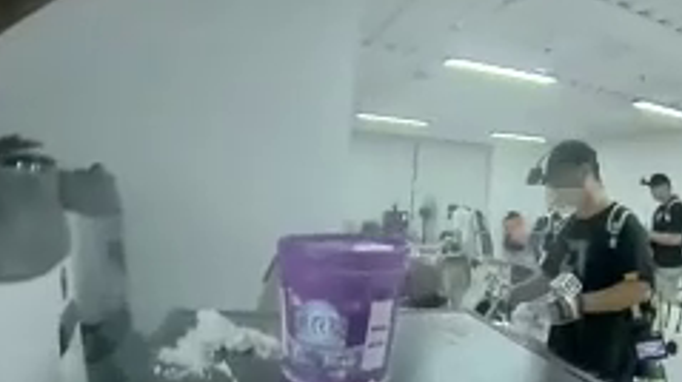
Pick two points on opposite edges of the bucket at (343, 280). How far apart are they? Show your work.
Real size ≈ 12.6 cm
Edges: (283, 319), (395, 319)
Size in pixels = 395 - 283 = 112 px
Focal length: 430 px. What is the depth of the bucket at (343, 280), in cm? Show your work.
Depth = focal length * real size / size in pixels = 430 * 12.6 / 112 = 48.4 cm
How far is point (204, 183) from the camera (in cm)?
153.2
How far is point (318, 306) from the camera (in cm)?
45.9
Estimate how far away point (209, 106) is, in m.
1.512
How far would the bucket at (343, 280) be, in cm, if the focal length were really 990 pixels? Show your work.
Depth = focal length * real size / size in pixels = 990 * 12.6 / 112 = 111.4 cm
